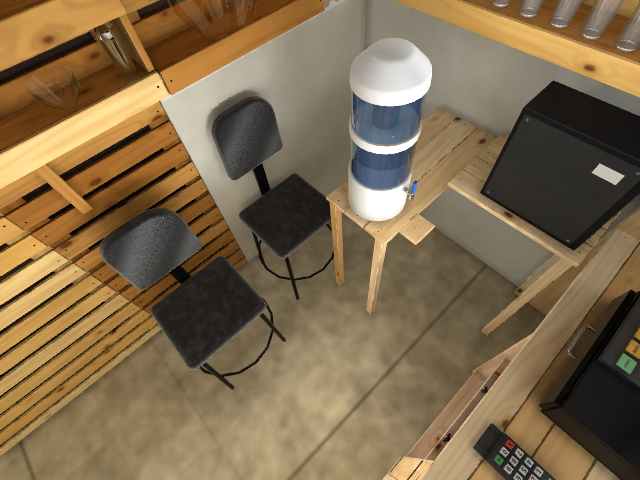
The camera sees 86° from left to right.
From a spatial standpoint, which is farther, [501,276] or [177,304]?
[501,276]

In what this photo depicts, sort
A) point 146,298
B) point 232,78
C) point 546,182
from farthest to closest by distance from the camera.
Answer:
point 146,298
point 232,78
point 546,182

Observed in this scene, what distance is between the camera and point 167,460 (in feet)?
6.097

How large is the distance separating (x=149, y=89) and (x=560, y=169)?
4.446ft

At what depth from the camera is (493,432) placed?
0.985 metres

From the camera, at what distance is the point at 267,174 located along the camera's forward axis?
6.621 ft

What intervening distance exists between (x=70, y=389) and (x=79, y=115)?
1.736 meters

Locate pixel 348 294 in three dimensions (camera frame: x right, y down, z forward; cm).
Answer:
(19.0, 36.3, 227.8)

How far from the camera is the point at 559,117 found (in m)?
1.035

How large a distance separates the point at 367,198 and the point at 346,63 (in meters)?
0.999

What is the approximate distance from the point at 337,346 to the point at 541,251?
50.53 inches

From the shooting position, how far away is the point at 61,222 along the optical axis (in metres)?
1.346

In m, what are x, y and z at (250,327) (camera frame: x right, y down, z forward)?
(-0.449, 0.566, 2.210)

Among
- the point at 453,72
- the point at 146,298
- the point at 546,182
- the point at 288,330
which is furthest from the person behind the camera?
the point at 288,330

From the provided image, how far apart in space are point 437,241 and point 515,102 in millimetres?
1131

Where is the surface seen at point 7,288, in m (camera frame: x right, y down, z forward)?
(-1.242, 0.193, 1.358)

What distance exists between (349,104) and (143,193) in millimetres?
1327

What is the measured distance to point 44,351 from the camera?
1679 mm

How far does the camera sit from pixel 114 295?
1.797 meters

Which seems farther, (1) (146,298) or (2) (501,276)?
(2) (501,276)

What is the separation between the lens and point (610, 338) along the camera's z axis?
98.5cm

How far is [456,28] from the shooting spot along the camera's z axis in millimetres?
1472

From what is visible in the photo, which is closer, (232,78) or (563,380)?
(563,380)
